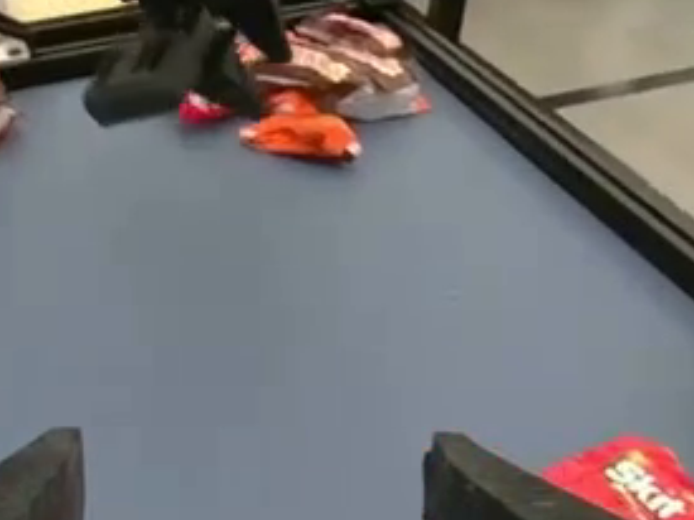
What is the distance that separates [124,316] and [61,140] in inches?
7.20

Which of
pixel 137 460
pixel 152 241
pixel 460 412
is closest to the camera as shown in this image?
pixel 137 460

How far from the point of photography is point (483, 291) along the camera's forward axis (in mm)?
449

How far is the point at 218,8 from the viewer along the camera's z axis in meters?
0.394

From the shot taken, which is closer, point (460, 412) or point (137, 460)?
point (137, 460)

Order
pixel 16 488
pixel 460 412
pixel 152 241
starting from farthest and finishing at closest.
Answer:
pixel 152 241, pixel 460 412, pixel 16 488

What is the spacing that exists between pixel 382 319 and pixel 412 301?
2.3cm

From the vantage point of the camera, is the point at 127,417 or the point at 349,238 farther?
the point at 349,238

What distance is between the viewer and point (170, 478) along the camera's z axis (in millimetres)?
333

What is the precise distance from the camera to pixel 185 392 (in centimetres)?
37.1

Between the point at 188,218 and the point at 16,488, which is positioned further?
the point at 188,218

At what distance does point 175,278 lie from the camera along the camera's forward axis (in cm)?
43.2

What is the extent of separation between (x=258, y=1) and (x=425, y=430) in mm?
223

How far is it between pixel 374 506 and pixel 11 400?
0.171m

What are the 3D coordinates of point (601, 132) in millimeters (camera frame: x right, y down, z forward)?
(641, -326, 2321)

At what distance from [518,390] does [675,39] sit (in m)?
2.682

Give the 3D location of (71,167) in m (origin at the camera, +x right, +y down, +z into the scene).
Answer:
(-0.177, -0.060, 0.506)

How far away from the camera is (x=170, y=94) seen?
356mm

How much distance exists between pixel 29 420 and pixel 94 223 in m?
0.149

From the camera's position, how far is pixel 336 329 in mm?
415

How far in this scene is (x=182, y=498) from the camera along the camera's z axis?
1.071 feet

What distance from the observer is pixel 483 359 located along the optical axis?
0.409 m

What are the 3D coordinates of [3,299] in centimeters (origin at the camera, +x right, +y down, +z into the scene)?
(-18.1, 2.0, 40.5)
